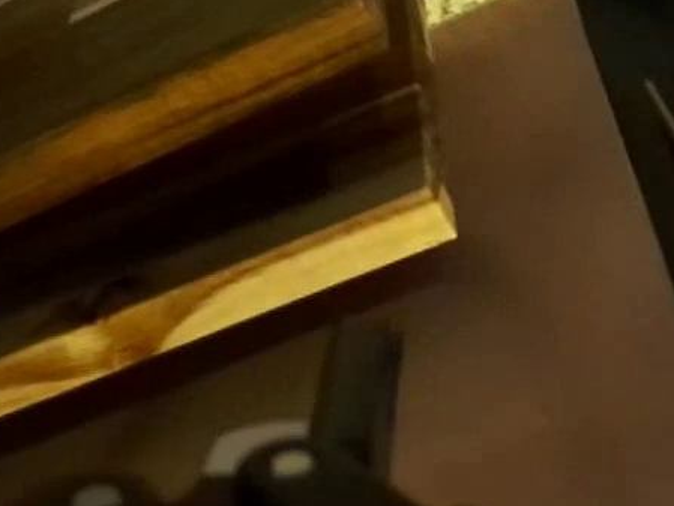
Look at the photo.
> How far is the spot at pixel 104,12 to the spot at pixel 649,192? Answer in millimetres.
214 mm.
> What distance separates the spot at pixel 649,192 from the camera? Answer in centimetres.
42.9 cm.
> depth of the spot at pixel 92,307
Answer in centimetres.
40.9 cm.
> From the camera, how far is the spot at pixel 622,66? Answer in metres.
0.493 m.
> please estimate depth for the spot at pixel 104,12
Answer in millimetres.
394 mm.
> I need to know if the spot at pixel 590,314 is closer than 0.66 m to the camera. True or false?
True.
